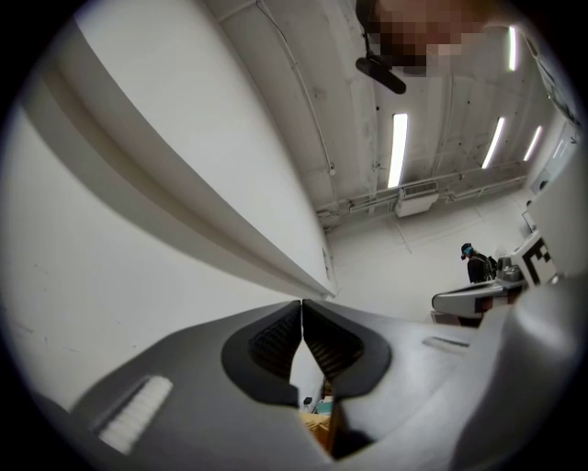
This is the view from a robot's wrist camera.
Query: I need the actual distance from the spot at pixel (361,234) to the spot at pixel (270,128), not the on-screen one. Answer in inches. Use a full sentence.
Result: Between the spot at pixel (361,234) and the spot at pixel (270,128), the distance is 116.1 inches.
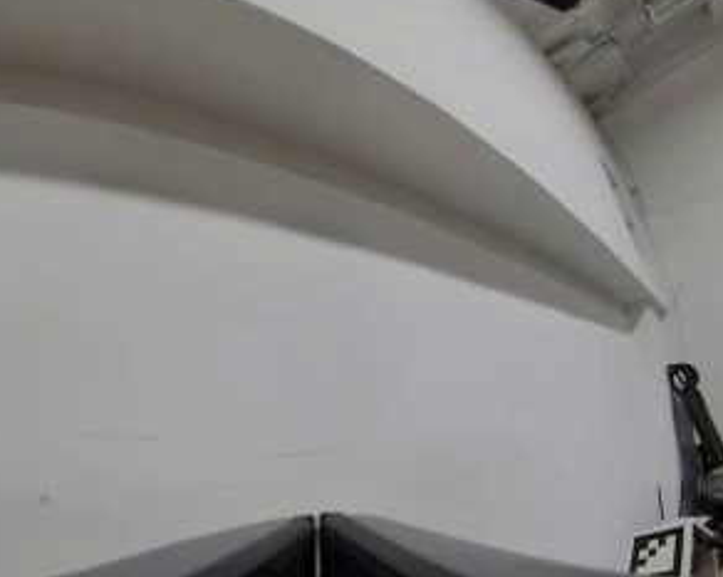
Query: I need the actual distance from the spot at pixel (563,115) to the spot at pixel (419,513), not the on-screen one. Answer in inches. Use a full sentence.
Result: Between the spot at pixel (563,115) and the spot at pixel (419,513), the distance is 64.1 inches.
